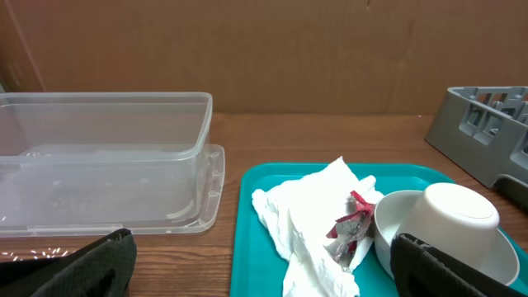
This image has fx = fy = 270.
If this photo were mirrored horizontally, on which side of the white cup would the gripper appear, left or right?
right

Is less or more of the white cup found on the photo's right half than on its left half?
more

